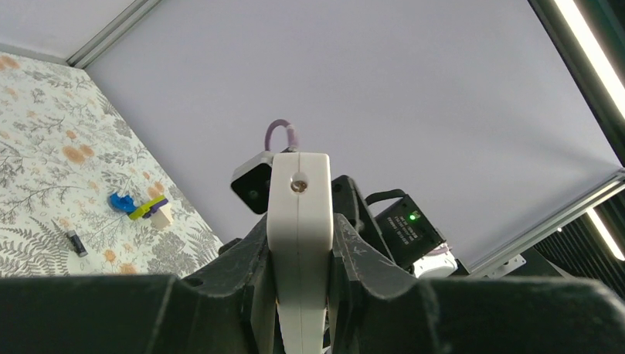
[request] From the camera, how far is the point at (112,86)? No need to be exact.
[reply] The estimated depth of the point at (112,86) from the camera is 84 cm.
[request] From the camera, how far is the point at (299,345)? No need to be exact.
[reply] The estimated depth of the point at (299,345) from the camera is 15 cm.
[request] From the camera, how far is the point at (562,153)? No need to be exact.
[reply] The estimated depth of the point at (562,153) from the camera is 82 cm.
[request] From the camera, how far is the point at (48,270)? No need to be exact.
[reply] The estimated depth of the point at (48,270) from the camera is 42 cm.
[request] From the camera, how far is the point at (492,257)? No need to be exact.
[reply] The estimated depth of the point at (492,257) from the camera is 86 cm.
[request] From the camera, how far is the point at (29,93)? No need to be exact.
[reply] The estimated depth of the point at (29,93) from the camera is 59 cm.
